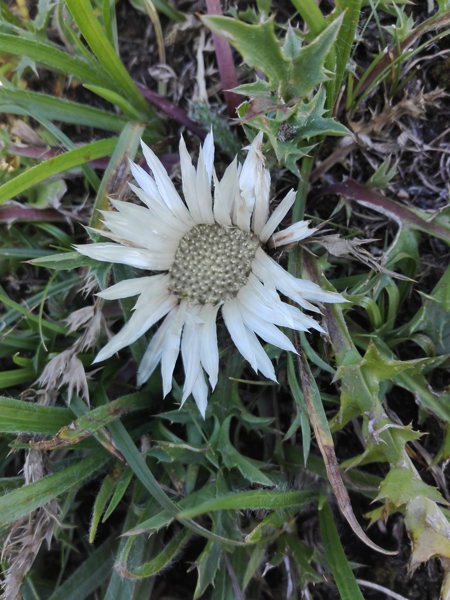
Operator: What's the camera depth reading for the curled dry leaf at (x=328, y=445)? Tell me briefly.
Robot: I'd say 17.6 cm.
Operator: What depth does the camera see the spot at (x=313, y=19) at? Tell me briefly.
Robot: It's roughly 17.8 cm from the lens.
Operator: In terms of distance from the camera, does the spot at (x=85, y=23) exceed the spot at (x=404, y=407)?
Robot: no
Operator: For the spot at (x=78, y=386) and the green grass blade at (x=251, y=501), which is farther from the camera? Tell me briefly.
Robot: Probably the spot at (x=78, y=386).
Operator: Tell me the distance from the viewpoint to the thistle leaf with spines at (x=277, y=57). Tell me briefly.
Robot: It's about 16.8 cm away.
